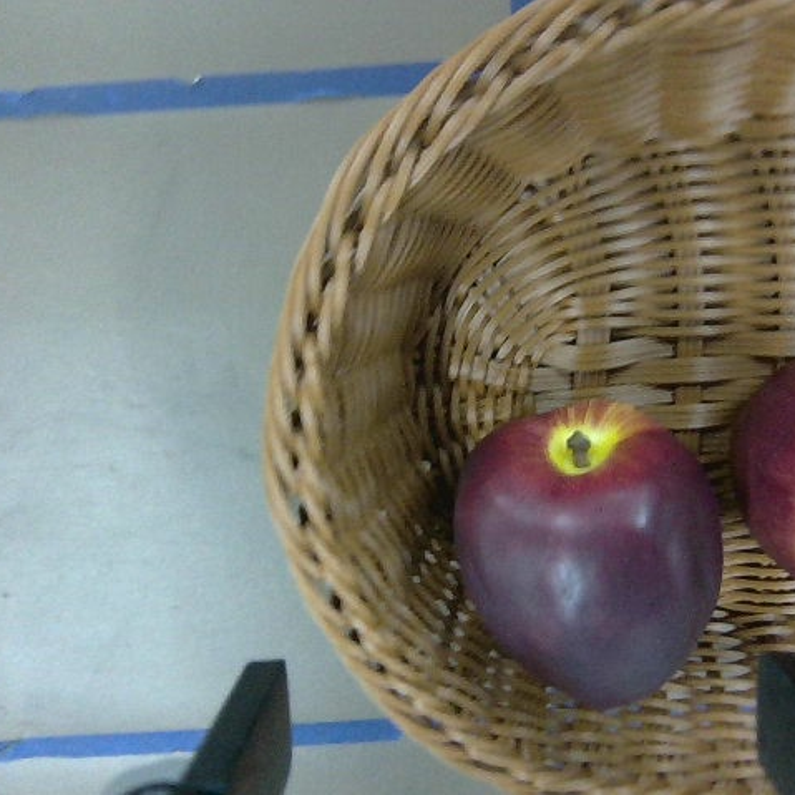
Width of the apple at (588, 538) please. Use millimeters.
77 mm

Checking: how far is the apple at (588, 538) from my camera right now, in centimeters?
20.8 cm

